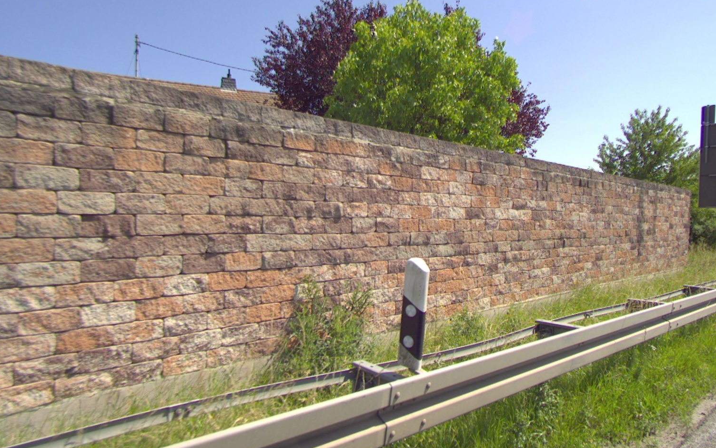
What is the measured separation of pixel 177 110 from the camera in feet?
12.0

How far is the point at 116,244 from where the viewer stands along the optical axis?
3.41 meters

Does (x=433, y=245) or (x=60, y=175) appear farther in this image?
(x=433, y=245)

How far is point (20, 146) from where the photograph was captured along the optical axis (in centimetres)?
304

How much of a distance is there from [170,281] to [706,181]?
1926 centimetres

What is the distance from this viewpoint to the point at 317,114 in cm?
453

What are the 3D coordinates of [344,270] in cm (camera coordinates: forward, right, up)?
(485, -14, -46)

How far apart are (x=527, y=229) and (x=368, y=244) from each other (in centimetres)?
332

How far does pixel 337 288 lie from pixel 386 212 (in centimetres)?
101

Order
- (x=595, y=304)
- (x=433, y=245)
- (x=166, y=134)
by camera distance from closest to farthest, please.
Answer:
(x=166, y=134) < (x=433, y=245) < (x=595, y=304)

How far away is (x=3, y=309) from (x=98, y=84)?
1.52 m

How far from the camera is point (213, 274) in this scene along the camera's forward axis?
3913 mm

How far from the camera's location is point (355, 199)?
4888 millimetres

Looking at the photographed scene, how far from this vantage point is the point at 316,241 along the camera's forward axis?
4594 mm

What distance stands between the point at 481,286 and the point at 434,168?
6.04ft

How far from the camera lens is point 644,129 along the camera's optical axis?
2435cm

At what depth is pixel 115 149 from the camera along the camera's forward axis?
3.38 meters

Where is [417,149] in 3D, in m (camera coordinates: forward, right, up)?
(5.53, 0.70, 0.84)

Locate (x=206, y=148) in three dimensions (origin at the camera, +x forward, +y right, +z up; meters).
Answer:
(3.81, -1.21, 0.58)

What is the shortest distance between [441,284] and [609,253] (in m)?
5.37

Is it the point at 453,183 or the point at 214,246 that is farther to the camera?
the point at 453,183

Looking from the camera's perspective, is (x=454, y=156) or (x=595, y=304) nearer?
(x=454, y=156)

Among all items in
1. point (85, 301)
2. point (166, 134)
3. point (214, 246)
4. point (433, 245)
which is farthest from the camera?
point (433, 245)
